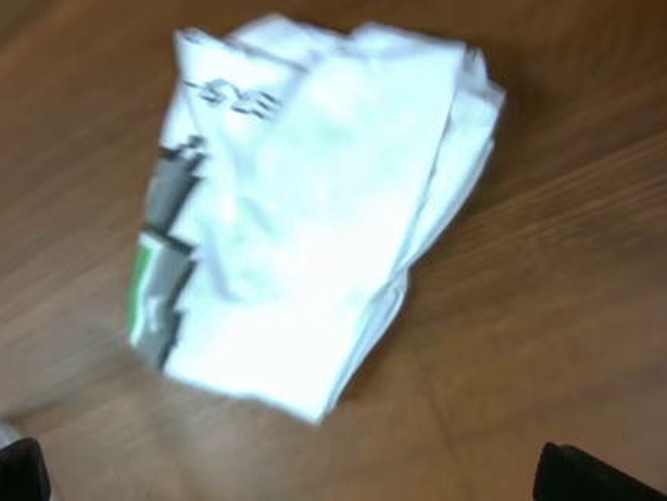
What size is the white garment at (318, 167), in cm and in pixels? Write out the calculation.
Real size ~ 17.7 cm
Endpoints: (269, 402), (346, 36)
Size in pixels = sqrt((346 - 269)**2 + (402 - 36)**2) = 374 px
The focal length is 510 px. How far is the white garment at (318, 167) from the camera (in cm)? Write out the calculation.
Depth = focal length * real size / size in pixels = 510 * 17.7 / 374 = 24.1 cm
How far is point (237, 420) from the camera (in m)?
0.280
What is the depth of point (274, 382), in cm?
24.3
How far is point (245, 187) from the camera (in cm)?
24.7
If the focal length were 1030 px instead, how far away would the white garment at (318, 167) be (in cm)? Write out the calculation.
Depth = focal length * real size / size in pixels = 1030 * 17.7 / 374 = 48.7 cm
